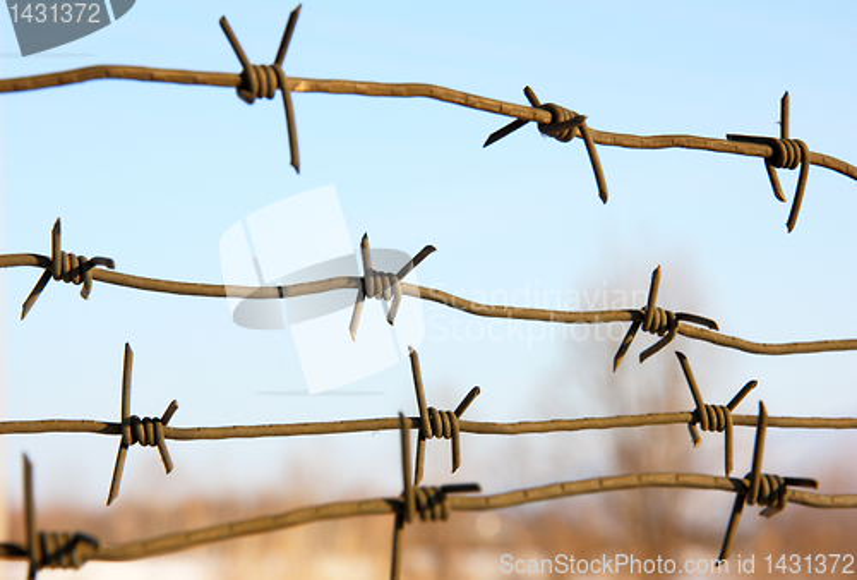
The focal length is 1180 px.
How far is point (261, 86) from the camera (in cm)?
27.6
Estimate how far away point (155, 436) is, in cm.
30.6
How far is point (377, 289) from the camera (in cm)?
31.7
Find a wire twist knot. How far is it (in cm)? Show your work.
Pixel: (268, 79)
Opposite edges: (225, 18), (299, 172)
Size in the image = sqrt((299 - 225)**2 + (172 - 18)**2) = 171 px
True size ~ 4.0 cm
Distance from the camera = focal length * true size / size in the image = 1180 * 4.0 / 171 = 27.6 cm
